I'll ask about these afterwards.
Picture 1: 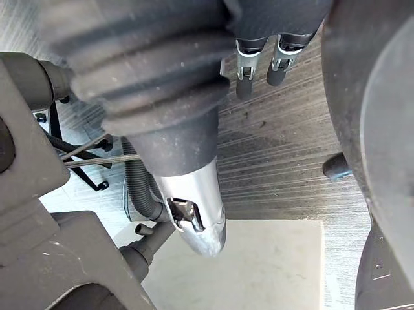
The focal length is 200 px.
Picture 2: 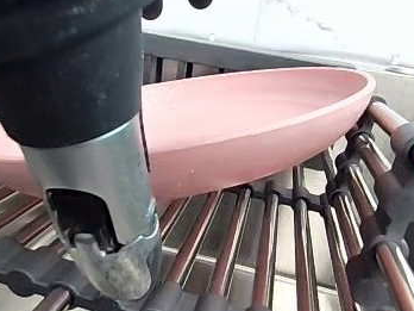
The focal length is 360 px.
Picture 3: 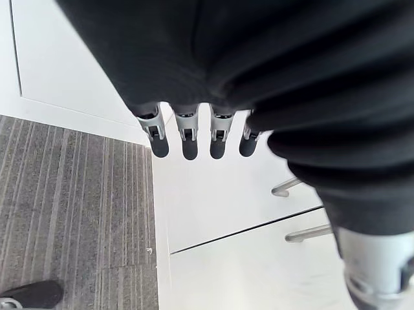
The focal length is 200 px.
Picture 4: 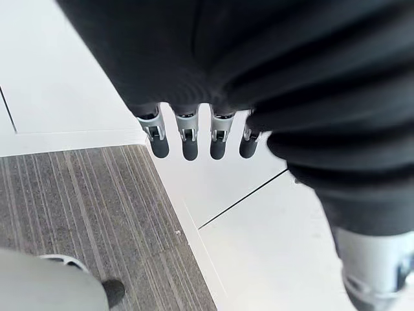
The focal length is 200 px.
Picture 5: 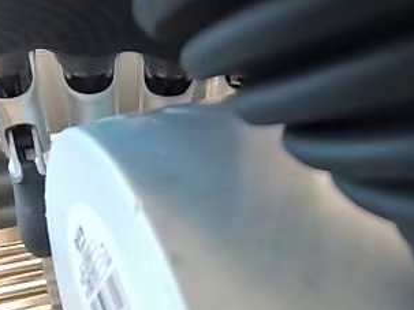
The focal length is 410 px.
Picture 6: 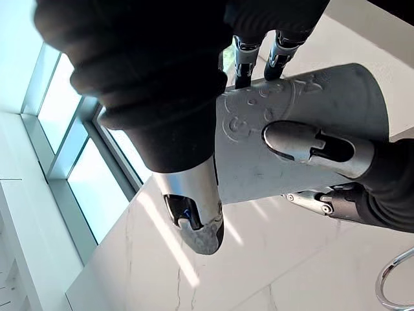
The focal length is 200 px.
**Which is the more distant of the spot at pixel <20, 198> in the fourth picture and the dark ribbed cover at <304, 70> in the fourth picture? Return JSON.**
{"result": "spot at pixel <20, 198> in the fourth picture"}

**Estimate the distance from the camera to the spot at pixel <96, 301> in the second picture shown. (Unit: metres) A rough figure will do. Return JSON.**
{"result_m": 0.11}

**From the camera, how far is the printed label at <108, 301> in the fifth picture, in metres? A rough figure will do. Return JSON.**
{"result_m": 0.08}

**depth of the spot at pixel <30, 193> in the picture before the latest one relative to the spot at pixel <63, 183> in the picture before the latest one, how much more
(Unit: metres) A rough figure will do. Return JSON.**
{"result_m": 0.05}

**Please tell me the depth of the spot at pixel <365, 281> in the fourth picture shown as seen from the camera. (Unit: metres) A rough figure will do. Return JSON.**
{"result_m": 0.07}

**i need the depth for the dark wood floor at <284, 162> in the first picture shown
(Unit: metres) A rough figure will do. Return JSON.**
{"result_m": 0.62}

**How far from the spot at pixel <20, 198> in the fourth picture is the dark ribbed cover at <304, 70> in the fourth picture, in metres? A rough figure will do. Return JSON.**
{"result_m": 0.70}

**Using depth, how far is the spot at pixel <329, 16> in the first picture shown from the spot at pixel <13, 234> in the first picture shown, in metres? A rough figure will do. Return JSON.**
{"result_m": 0.21}

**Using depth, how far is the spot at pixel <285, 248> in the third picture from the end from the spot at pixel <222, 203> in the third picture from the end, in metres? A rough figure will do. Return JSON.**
{"result_m": 0.18}

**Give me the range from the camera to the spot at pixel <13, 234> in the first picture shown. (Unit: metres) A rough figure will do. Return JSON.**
{"result_m": 0.13}

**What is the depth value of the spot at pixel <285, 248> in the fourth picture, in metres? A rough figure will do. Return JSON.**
{"result_m": 0.35}

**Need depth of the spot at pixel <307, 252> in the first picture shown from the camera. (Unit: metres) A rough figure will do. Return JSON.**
{"result_m": 0.61}

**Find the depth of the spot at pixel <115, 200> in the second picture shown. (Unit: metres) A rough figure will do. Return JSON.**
{"result_m": 0.06}

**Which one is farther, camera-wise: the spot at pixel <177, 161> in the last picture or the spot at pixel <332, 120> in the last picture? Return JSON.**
{"result": "spot at pixel <332, 120> in the last picture"}

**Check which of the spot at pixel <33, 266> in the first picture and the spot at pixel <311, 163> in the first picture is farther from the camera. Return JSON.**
{"result": "spot at pixel <311, 163> in the first picture"}

